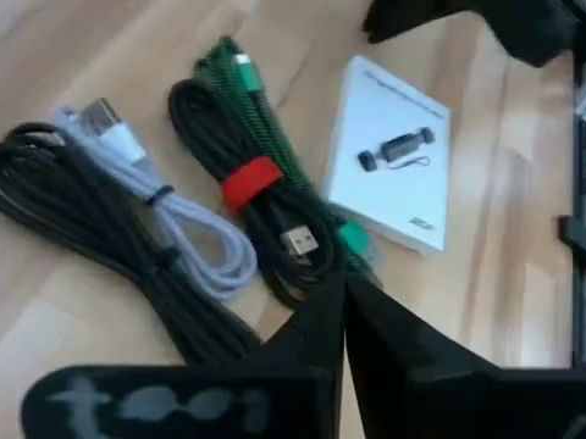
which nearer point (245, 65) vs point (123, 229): Point (123, 229).
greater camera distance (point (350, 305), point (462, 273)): Point (462, 273).
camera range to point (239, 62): 224 millimetres.
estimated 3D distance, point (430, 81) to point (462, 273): 162 millimetres.
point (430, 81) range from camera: 320 millimetres.
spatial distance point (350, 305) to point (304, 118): 184 millimetres.
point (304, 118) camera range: 251 millimetres.
